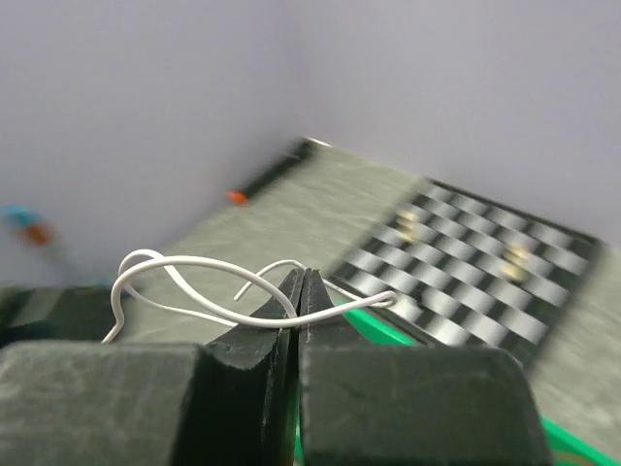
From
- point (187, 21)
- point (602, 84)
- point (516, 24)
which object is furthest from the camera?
point (187, 21)

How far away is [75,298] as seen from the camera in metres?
0.282

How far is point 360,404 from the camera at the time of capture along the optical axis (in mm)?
31

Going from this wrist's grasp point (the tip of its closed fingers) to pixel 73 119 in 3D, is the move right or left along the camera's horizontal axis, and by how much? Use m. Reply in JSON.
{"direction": "left", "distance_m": 0.396}

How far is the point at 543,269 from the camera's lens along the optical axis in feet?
1.875

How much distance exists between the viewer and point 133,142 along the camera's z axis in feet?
2.301

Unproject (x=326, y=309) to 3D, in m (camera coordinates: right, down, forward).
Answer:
(0.002, 0.021, 0.102)

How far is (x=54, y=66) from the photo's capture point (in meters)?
0.576

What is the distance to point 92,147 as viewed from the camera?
656 millimetres

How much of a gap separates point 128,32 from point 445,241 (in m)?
0.636

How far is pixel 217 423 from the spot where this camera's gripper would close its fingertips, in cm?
10.9

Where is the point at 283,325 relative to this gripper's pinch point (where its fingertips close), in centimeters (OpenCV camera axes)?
(-0.3, 0.4, -6.0)

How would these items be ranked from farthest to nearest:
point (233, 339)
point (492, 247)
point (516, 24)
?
point (492, 247) → point (516, 24) → point (233, 339)

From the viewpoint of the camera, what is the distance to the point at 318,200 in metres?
0.825

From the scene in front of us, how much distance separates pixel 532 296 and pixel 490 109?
0.301 m

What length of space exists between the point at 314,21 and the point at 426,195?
0.424 meters

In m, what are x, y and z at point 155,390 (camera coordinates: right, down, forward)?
(-0.013, 0.013, 0.031)

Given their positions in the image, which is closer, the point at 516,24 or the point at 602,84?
the point at 602,84

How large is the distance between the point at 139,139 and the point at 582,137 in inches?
28.77

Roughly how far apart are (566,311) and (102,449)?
61.3cm

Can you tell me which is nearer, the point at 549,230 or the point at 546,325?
the point at 546,325

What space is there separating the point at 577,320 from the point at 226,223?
65.0cm

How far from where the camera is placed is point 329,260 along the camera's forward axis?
27.29 inches

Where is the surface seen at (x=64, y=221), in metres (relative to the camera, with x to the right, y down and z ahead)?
(-0.447, -0.016, 0.668)

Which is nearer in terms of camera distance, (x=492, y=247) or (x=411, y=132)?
(x=492, y=247)

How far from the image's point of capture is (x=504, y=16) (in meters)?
0.523

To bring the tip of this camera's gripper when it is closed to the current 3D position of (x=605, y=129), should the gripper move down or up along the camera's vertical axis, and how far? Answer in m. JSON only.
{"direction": "up", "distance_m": 0.156}
